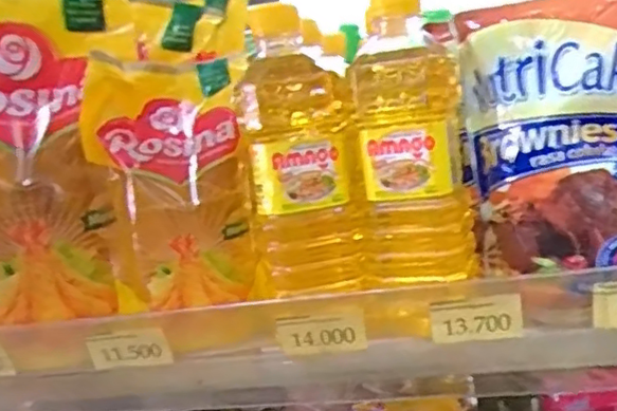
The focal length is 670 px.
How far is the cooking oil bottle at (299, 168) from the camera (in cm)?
41.2
